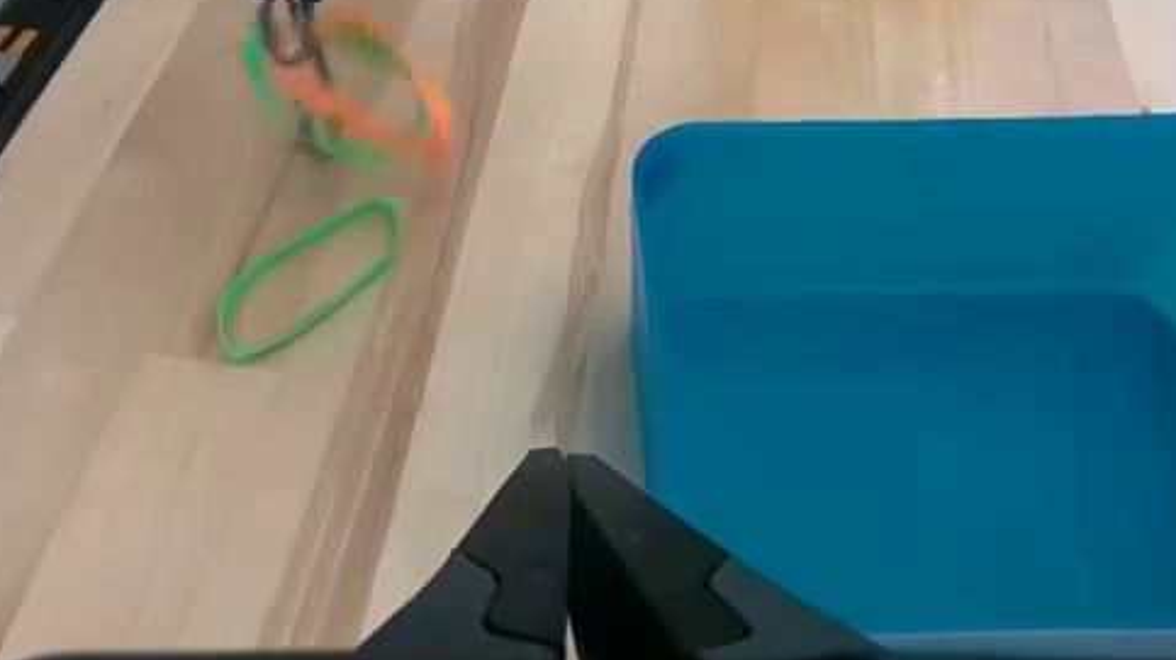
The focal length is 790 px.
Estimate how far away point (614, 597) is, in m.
0.076
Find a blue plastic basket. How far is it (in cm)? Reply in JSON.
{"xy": [953, 298], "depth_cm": 25.2}
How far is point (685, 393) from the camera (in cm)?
23.9
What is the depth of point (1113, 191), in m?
0.223
